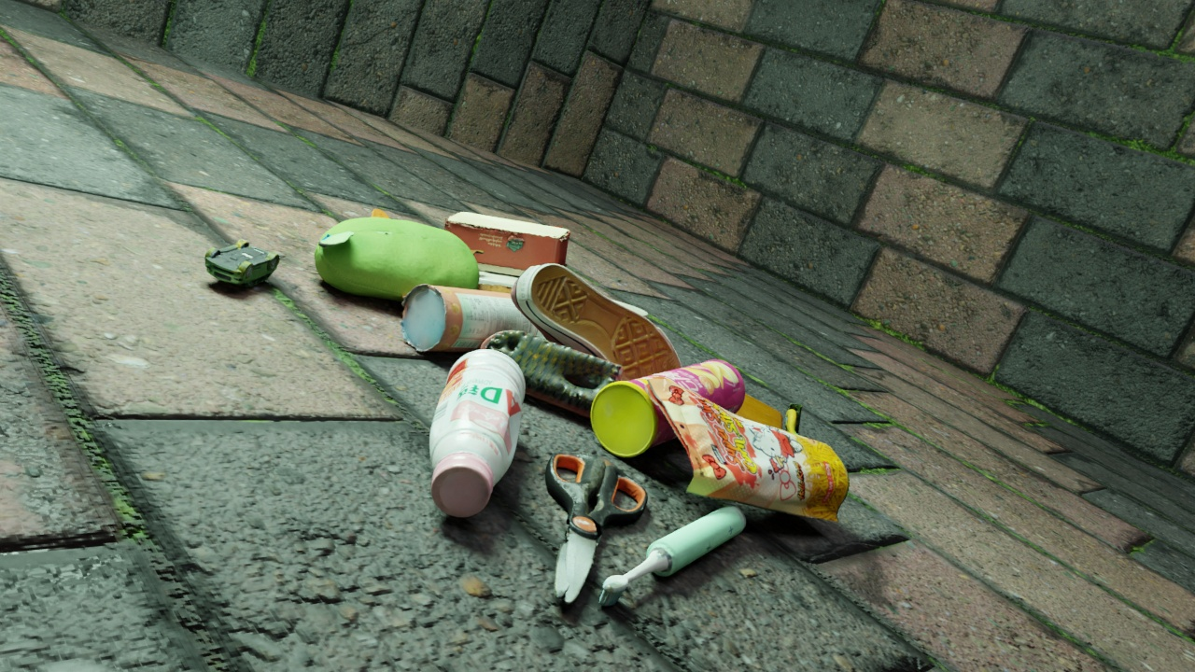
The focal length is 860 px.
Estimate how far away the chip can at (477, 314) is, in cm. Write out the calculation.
Edge pixels: (401, 329), (536, 329)
Real span parallel to the image plane ≈ 14.9 cm
Span in pixels = 536 − 401 = 135 px
Distance = focal length × real span ÷ span in pixels = 860 × 14.9 ÷ 135 = 94.9 cm
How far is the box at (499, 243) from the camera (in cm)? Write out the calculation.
Edge pixels: (444, 227), (567, 247)
Real span parallel to the image plane ≈ 17.4 cm
Span in pixels = √((567 − 444)² + (247 − 227)²) = 125 px
Distance = focal length × real span ÷ span in pixels = 860 × 17.4 ÷ 125 = 119.7 cm
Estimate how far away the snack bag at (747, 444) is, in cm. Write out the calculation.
Edge pixels: (654, 401), (849, 481)
Real span parallel to the image plane ≈ 19.5 cm
Span in pixels = √((849 − 654)² + (481 − 401)²) = 211 px
Distance = focal length × real span ÷ span in pixels = 860 × 19.5 ÷ 211 = 79.5 cm
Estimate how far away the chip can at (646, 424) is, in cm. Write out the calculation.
Edge pixels: (591, 427), (744, 389)
Real span parallel to the image plane ≈ 16.2 cm
Span in pixels = √((744 − 591)² + (427 − 389)²) = 158 px
Distance = focal length × real span ÷ span in pixels = 860 × 16.2 ÷ 158 = 88.2 cm
